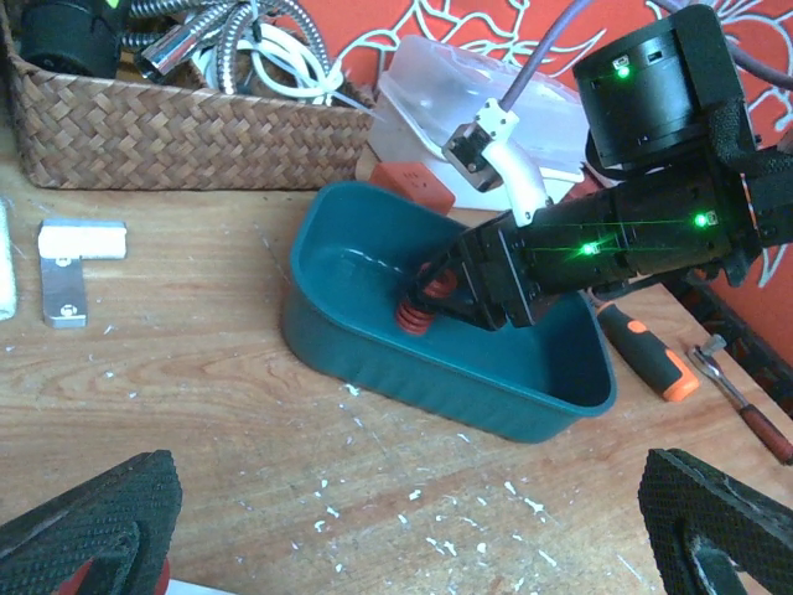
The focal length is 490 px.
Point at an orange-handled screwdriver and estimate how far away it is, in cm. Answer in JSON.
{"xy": [659, 366], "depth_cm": 46.7}
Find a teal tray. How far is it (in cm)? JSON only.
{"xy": [508, 366], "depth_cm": 40.7}
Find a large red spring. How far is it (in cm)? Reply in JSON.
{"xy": [414, 321], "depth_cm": 37.3}
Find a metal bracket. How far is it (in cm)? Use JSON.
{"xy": [70, 242], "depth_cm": 29.2}
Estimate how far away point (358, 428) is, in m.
0.306
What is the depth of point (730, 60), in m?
0.212
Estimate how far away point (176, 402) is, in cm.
26.7
